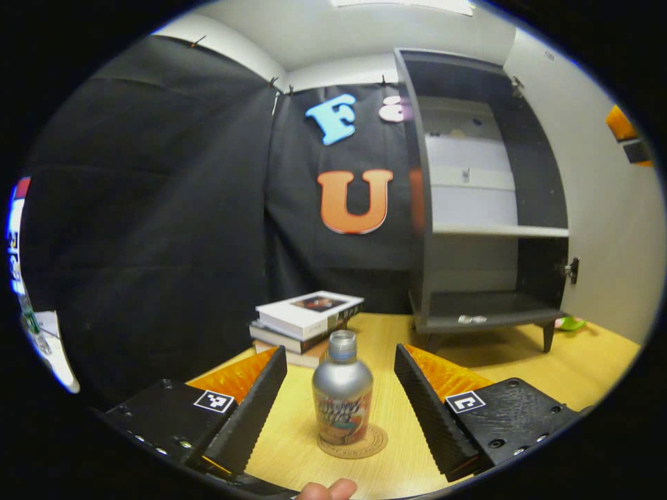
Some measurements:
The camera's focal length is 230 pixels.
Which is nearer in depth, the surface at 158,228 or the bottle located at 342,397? bottle located at 342,397
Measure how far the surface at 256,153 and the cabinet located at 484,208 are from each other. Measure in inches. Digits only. 38.4
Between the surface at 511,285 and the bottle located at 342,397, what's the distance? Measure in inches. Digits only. 24.9
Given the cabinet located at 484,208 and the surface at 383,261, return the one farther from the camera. surface at 383,261
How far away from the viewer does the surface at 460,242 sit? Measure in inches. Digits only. 21.8
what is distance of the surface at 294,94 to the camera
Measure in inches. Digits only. 40.0
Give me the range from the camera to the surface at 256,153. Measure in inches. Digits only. 35.9
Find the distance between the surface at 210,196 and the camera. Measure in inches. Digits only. 30.0
